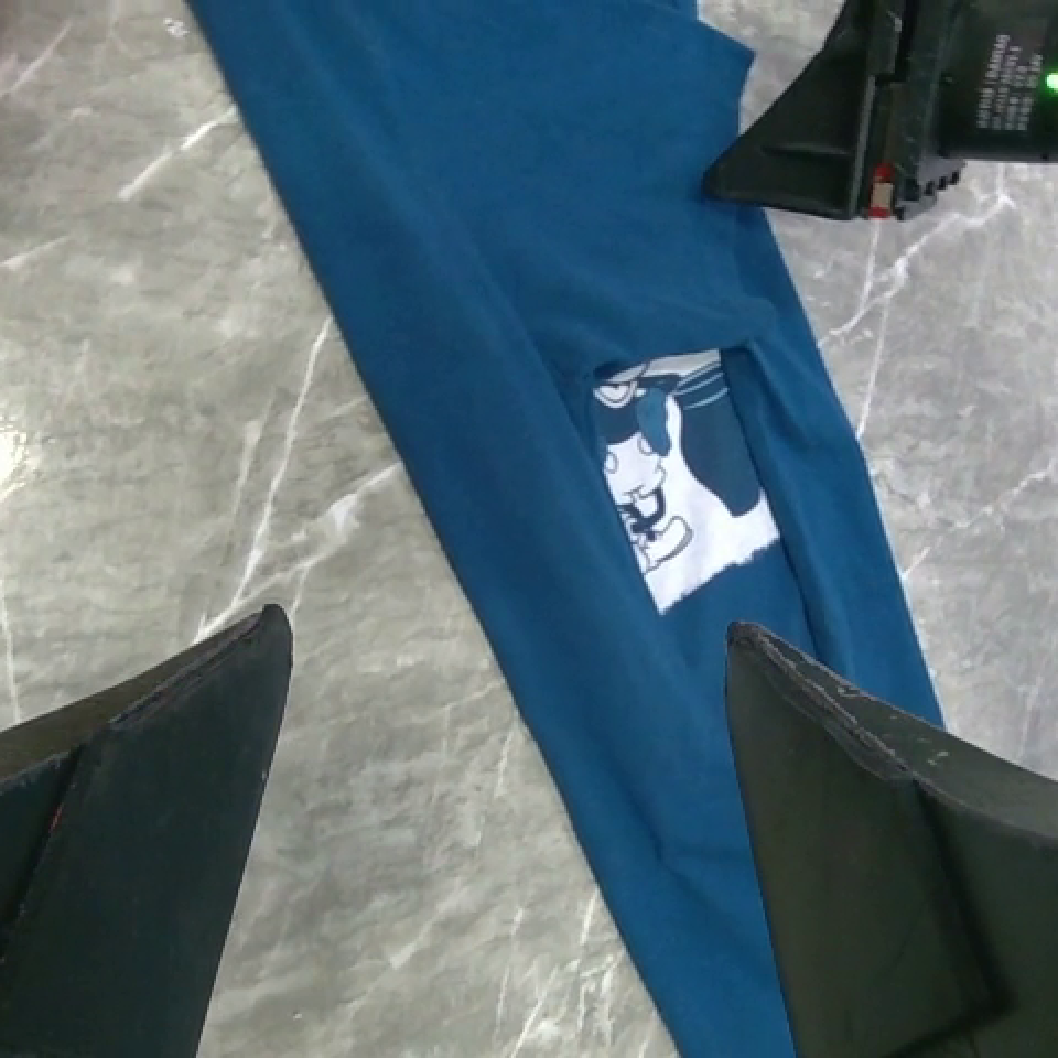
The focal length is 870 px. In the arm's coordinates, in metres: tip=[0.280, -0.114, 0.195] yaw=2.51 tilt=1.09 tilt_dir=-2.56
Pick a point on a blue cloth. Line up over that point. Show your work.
Blue cloth: at (578, 340)
Going straight down, the gripper lands at: (233, 626)
Offset right in the picture ≈ 0.136 m
Offset up in the picture ≈ 0.124 m
Picture right, in the arm's axes = (cos(yaw), sin(yaw)) = (cos(2.51), sin(2.51)) = (-0.807, 0.590)
Picture up, in the arm's axes = (-sin(yaw), cos(yaw)) = (-0.590, -0.807)
Move = offset right * picture right + offset up * picture up = 0.136 * (-0.807, 0.590) + 0.124 * (-0.590, -0.807) = (-0.183, -0.020) m
New position = tip + move = (0.280, -0.114) + (-0.183, -0.020) = (0.097, -0.134) m
Length of the move = sqrt((-0.183)^2 + (-0.020)^2) = 0.184 m
Lined up before the move (within 0.02 m)? 0.184 >= 0.02, so no
